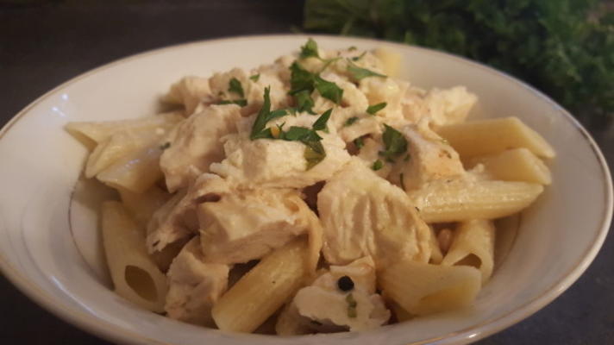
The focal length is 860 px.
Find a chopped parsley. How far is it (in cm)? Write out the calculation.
Pixel: (292, 132)
Endpoints: (257, 116), (325, 151)
Size in pixels = sqrt((325 - 257)**2 + (151 - 116)**2) = 76 px
Real size ~ 2.6 cm
Distance from the camera = focal length * real size / size in pixels = 860 * 2.6 / 76 = 29.4 cm
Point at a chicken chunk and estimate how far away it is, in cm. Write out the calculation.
Pixel: (279, 157)
Endpoints: (210, 166), (347, 152)
Size in pixels = sqrt((347 - 210)**2 + (166 - 152)**2) = 138 px
Real size ~ 4.5 cm
Distance from the camera = focal length * real size / size in pixels = 860 * 4.5 / 138 = 28.0 cm
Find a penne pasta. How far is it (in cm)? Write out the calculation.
Pixel: (472, 199)
Endpoints: (415, 204), (541, 192)
Size in pixels = sqrt((541 - 415)**2 + (204 - 192)**2) = 127 px
Real size ~ 4.4 cm
Distance from the camera = focal length * real size / size in pixels = 860 * 4.4 / 127 = 29.8 cm
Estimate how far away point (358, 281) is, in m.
0.271
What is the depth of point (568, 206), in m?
0.291
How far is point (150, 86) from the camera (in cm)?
36.1
